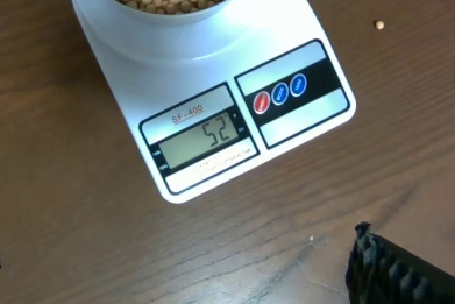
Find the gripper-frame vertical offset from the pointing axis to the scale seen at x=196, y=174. 7.3 cm down
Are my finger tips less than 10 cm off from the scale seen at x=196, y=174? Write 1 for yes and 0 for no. 0
